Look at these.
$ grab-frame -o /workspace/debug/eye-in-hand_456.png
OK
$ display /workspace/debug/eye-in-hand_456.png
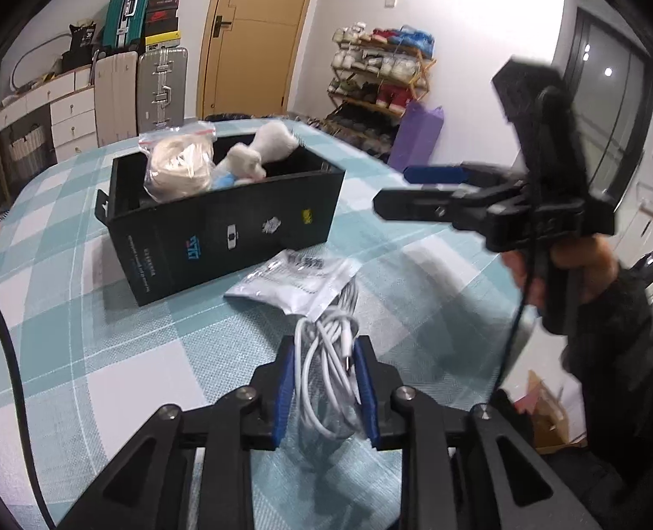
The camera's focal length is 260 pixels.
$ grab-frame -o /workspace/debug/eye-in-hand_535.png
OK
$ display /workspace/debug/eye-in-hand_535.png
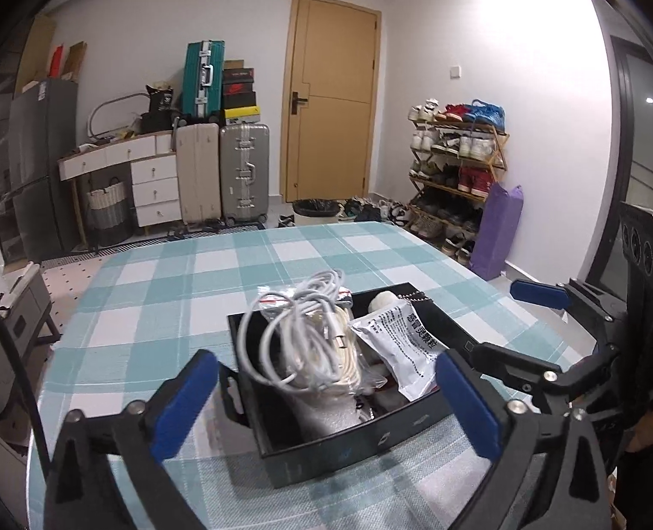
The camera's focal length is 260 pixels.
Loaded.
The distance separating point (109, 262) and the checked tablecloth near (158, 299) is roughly 22.2 centimeters.
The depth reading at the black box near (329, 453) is 12.2 centimeters.
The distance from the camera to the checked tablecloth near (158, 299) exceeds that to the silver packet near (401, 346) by 13.1 centimeters.
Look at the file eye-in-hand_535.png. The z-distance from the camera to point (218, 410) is 18.7 centimeters.
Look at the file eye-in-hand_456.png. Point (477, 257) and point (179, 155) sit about 35.3 centimeters from each other.
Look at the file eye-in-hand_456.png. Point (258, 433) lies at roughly 6.1 centimeters from the camera.
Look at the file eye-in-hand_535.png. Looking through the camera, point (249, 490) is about 12.8 centimeters away.
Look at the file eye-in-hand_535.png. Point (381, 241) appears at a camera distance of 55.9 centimeters.
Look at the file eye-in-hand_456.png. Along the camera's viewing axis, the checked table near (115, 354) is 12.4 centimeters out.
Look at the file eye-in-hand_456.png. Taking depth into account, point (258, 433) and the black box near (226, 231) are 13.6 centimeters apart.
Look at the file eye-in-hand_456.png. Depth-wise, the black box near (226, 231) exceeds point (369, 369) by 7.7 centimeters.
